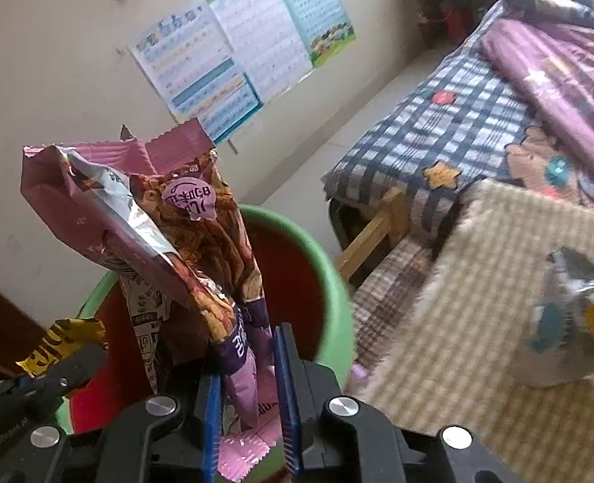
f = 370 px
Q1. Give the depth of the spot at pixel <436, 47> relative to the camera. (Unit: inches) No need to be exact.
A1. 92 in

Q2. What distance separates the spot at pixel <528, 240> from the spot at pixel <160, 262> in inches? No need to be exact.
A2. 11 in

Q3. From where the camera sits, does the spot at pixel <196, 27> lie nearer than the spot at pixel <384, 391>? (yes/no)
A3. No

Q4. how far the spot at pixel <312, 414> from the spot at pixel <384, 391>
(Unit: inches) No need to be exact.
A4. 7 in

